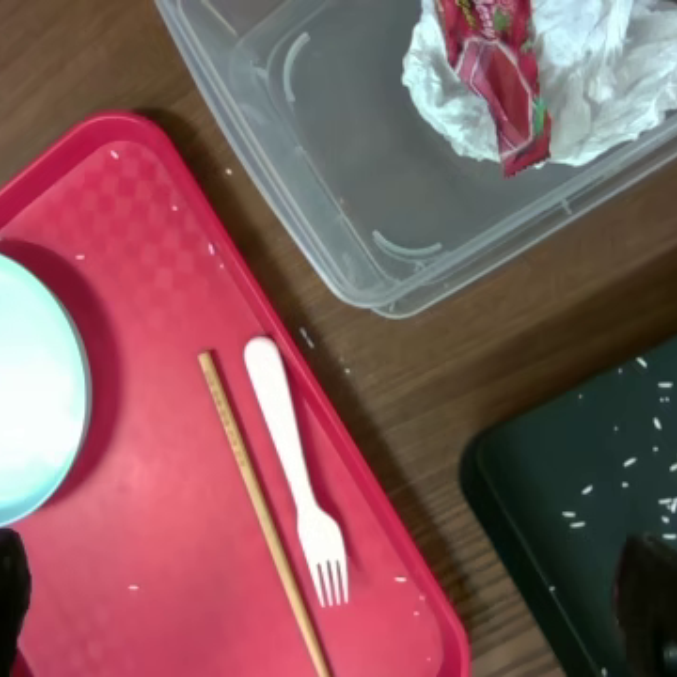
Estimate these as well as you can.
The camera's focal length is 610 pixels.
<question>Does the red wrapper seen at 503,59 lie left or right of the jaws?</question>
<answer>Right</answer>
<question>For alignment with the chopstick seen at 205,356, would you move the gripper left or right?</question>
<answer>Left</answer>
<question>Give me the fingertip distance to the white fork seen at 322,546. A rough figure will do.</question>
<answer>0.28m</answer>
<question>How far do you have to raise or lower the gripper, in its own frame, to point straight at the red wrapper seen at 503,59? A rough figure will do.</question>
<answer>Up: 0.07m</answer>
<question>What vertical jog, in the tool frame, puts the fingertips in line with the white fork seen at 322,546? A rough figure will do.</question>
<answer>Down: 0.19m</answer>
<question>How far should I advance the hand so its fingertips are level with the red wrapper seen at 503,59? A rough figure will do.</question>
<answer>0.25m</answer>
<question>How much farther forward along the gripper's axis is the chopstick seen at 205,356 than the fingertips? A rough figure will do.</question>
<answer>0.26m</answer>
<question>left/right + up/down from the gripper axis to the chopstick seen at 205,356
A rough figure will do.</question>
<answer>Left: 0.07m; down: 0.09m</answer>
